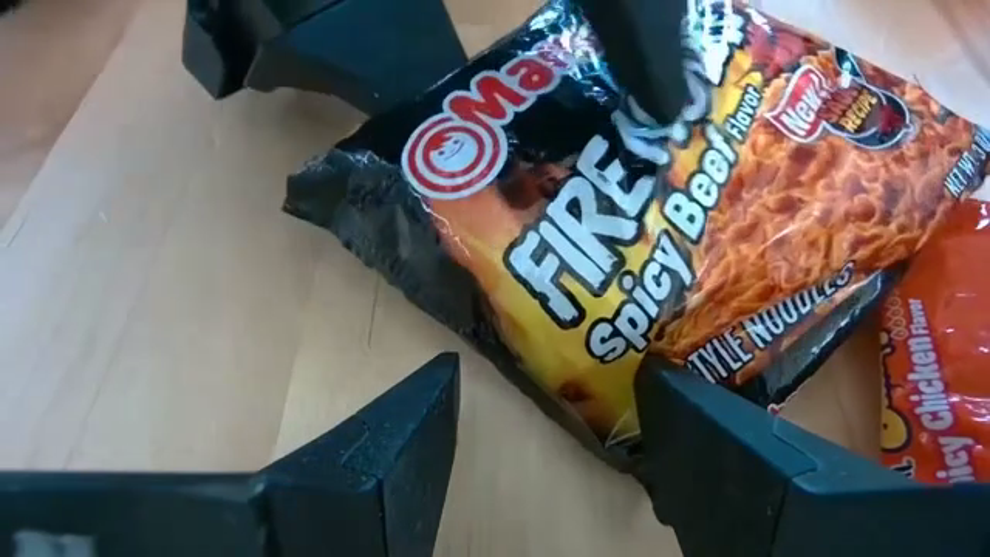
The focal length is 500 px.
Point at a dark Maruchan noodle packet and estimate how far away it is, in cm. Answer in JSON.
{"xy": [604, 239], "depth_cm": 10.4}
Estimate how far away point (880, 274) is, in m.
0.12
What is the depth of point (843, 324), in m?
0.11
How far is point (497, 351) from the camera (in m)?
0.11
